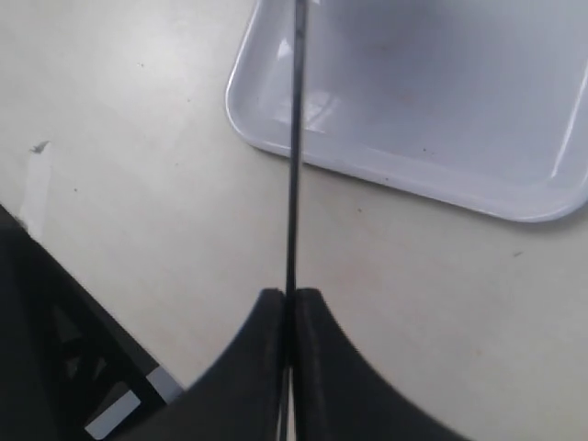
<question>Estimate depth: the spot at <172, 30>.</question>
<answer>It's 11.3 in away.</answer>
<question>What's the distance from my viewpoint to the spot at <209, 99>?</question>
<answer>The camera is 10.7 in from the spot at <209, 99>.</answer>
<question>Distance, the spot at <68, 95> to the spot at <209, 99>?</question>
<answer>Roughly 4.1 in.</answer>
